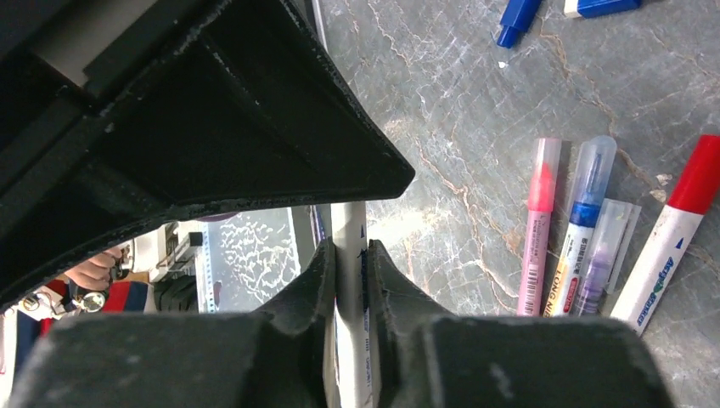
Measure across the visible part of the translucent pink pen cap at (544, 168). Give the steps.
Actual size ≈ 3.9 cm
Edges: (539, 211), (549, 138)
Size in the image = sqrt((549 - 539)^2 + (211 - 138)^2) = 74 px
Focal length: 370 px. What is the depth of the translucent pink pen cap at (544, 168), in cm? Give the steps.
Distance = focal length * actual size / size in the image = 370 * 3.9 / 74 = 19.5 cm
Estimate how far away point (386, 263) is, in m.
0.114
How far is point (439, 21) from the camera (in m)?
0.260
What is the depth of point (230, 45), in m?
0.090
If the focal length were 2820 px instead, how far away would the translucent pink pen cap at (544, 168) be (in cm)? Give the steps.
Distance = focal length * actual size / size in the image = 2820 * 3.9 / 74 = 148.6 cm
